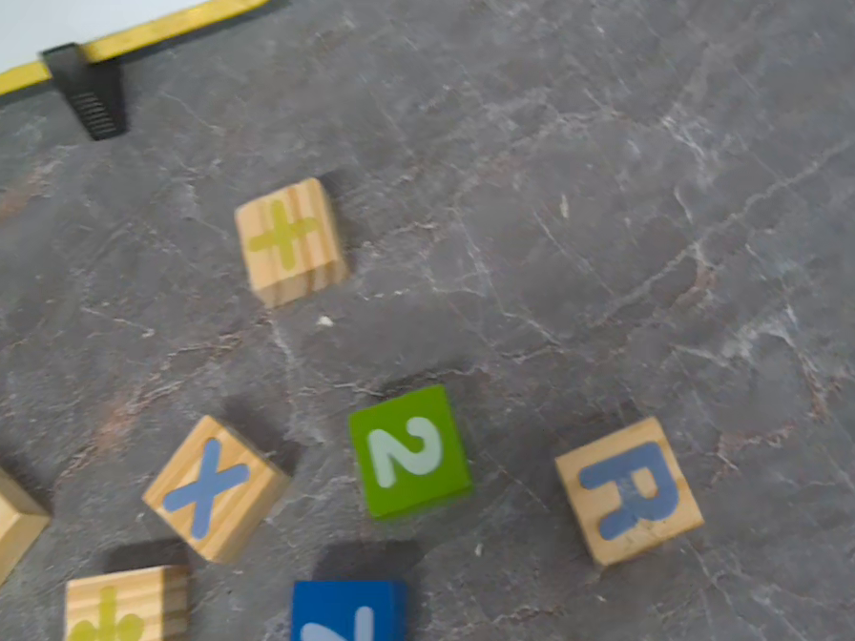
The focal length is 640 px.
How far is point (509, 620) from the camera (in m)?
0.18
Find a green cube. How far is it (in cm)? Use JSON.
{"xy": [405, 433], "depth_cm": 18.3}
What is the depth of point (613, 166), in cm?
21.2
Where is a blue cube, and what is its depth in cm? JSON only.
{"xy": [347, 616], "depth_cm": 17.3}
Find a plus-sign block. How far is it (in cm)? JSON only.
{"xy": [283, 223], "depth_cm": 20.7}
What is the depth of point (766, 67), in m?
0.21
